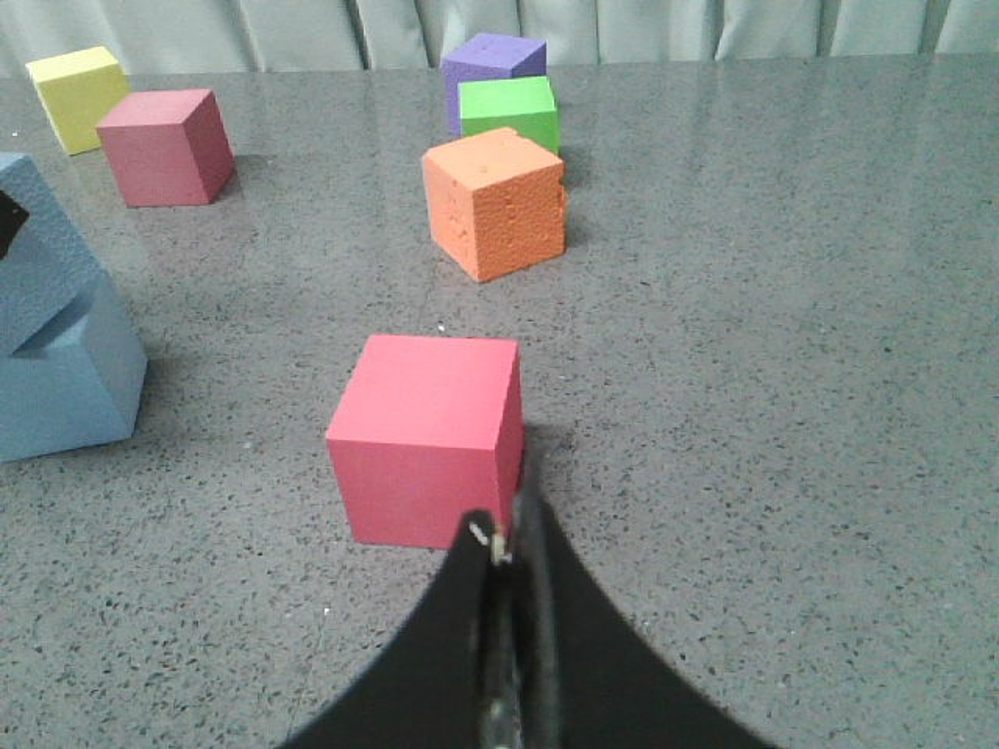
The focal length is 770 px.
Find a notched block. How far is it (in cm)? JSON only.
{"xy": [494, 183], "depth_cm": 41.3}
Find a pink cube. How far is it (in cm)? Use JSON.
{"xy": [425, 436], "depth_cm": 27.0}
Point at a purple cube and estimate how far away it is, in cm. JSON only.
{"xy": [490, 55], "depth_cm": 57.3}
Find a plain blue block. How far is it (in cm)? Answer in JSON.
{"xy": [71, 383], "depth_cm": 33.9}
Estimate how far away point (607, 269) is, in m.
0.449
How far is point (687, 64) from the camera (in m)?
0.696
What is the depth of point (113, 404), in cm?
35.2
